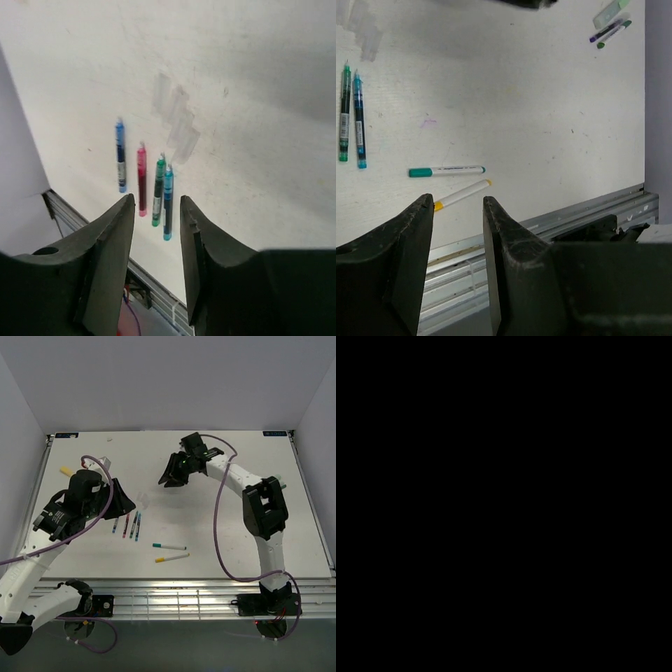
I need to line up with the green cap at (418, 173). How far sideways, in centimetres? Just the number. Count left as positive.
6
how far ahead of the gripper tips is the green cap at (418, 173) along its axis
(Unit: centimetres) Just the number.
16
